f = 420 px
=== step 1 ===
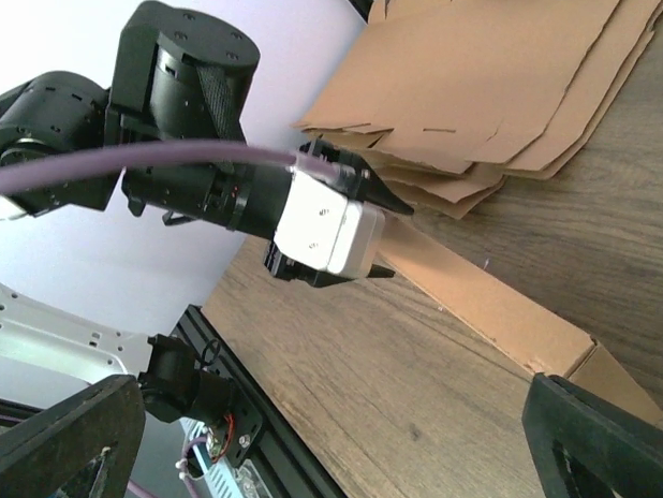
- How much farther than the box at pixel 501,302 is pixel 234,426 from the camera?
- About 29.5 centimeters
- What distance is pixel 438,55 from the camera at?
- About 64.8 centimeters
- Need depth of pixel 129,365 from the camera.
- About 46.2 centimeters
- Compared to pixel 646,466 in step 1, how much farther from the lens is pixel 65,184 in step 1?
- About 17.8 centimeters
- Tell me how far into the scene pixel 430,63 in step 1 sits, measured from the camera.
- About 65.0 centimeters
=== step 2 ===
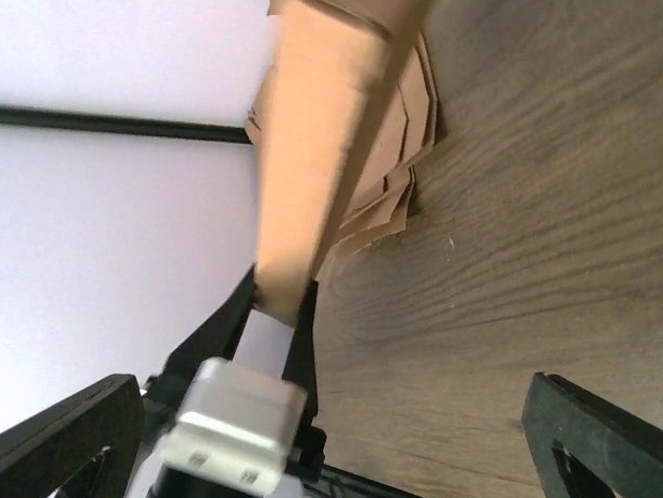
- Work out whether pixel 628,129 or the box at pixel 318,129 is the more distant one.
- Pixel 628,129
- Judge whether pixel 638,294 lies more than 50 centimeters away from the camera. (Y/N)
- N
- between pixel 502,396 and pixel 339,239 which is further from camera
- Pixel 339,239
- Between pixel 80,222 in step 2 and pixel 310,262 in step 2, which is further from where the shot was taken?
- Pixel 80,222 in step 2
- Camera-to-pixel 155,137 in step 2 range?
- About 92.2 centimeters
